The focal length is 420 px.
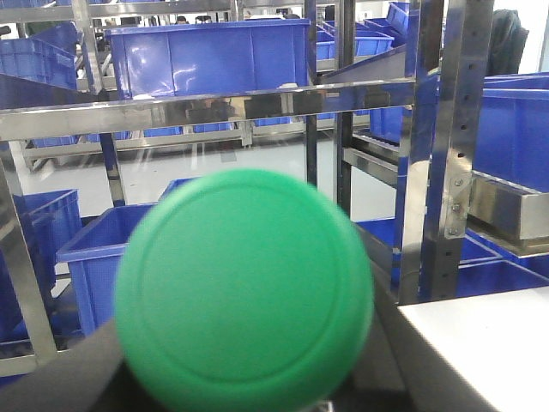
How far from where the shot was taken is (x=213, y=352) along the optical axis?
6.8 centimetres

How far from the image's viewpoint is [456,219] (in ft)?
2.536

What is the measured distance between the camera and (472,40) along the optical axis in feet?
2.161

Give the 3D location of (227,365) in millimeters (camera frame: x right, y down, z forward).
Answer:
(-6, 28, 68)

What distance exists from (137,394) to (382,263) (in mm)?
893

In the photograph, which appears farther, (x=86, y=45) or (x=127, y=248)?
(x=86, y=45)

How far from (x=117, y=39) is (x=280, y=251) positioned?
0.988 m

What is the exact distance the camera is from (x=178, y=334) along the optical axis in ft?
0.226

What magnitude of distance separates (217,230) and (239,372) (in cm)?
2.3

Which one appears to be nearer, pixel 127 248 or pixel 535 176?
pixel 127 248

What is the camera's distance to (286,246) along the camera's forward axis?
0.072 m

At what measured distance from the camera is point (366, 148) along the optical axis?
1.277 metres

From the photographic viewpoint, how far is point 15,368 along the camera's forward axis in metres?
0.725

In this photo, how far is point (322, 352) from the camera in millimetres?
67

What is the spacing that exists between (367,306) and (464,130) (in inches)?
28.55

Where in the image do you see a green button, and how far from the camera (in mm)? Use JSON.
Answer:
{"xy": [244, 292], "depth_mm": 70}

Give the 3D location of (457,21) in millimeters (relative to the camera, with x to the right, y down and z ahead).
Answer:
(296, -255, 652)

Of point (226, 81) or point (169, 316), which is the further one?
point (226, 81)
